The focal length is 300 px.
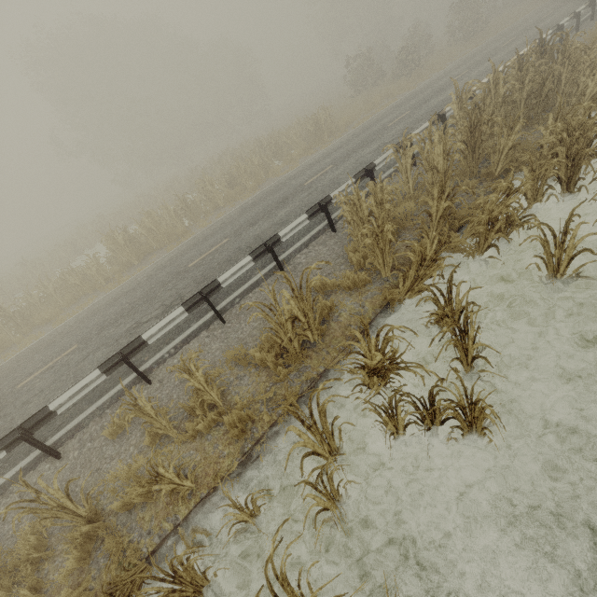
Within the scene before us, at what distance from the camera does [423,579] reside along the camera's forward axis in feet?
10.4

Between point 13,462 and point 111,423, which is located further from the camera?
point 13,462

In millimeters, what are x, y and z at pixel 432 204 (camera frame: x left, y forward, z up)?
(-2593, 5781, 1816)

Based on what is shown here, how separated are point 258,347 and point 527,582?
173 inches

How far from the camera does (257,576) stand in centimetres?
378

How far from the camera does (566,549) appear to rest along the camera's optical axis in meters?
2.95

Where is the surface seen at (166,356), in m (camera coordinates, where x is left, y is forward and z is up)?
(3.06, 6.91, -1.35)

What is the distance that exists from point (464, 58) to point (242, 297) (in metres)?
25.5

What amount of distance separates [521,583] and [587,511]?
1009mm

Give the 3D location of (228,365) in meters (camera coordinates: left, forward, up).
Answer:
(1.40, 5.94, -1.33)

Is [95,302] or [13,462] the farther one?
[95,302]

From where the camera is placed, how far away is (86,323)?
405 inches

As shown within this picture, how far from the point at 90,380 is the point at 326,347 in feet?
15.6

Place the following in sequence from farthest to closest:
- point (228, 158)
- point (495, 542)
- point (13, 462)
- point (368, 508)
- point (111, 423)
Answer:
point (228, 158) → point (13, 462) → point (111, 423) → point (368, 508) → point (495, 542)

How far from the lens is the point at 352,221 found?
23.1ft

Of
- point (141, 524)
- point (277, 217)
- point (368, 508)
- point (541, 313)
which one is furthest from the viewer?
point (277, 217)

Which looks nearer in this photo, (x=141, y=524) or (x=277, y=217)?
(x=141, y=524)

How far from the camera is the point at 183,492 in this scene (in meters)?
4.02

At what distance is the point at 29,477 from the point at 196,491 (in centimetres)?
399

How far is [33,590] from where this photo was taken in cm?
391
